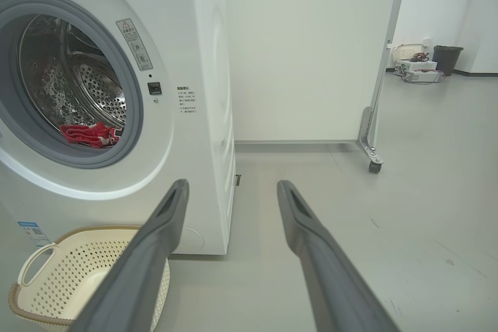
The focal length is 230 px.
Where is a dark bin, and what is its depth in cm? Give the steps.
Location: (447, 60)
Opposite edges: (433, 53), (455, 63)
Apparent size = √((455 - 433)² + (63 - 53)²) = 24 px
True size ≈ 22.6 cm
Depth = focal length · true size / apparent size = 230 · 22.6 / 24 = 216.6 cm
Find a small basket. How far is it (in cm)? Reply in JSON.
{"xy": [407, 53], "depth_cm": 225.2}
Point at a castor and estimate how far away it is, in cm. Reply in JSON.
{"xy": [373, 167], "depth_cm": 88.5}
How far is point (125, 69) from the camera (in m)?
0.374
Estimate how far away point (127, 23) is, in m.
0.340
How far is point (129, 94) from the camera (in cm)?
39.6
